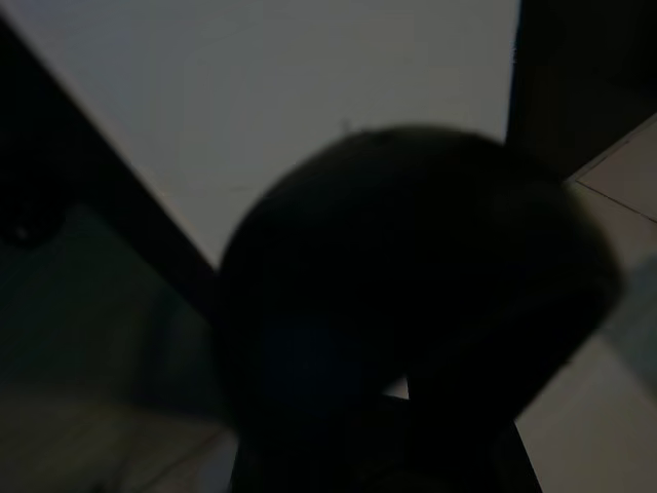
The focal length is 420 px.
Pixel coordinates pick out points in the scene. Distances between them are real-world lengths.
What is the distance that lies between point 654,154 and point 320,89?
3.629 feet

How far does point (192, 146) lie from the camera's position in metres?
0.280

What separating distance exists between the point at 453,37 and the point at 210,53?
0.210 meters

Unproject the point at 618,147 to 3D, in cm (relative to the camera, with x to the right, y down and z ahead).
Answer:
(73.4, -24.9, 104.4)

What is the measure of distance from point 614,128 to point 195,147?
1.016 metres

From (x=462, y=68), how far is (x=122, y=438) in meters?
0.956

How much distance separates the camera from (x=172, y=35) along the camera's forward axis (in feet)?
0.765

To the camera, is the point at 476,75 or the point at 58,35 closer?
the point at 58,35

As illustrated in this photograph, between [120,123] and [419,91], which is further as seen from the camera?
[419,91]

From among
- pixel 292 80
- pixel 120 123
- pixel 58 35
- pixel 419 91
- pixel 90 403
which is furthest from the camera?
pixel 90 403

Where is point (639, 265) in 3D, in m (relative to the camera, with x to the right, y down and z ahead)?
(0.666, 0.043, 0.885)

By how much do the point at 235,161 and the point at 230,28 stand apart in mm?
91

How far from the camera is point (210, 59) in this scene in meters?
0.252

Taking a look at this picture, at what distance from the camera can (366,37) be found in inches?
11.85

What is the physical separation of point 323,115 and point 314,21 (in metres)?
0.070

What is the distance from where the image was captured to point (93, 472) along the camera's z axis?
857mm

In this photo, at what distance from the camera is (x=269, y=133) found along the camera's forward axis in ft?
1.005

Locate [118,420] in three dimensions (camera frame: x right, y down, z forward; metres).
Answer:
(-0.466, 0.387, 0.913)

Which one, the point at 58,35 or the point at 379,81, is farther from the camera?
the point at 379,81

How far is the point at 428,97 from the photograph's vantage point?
372 millimetres

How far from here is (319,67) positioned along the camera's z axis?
295 mm

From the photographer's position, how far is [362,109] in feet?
1.114

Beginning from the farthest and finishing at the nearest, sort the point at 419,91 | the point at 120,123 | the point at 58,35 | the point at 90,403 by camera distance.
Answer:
the point at 90,403 > the point at 419,91 > the point at 120,123 > the point at 58,35
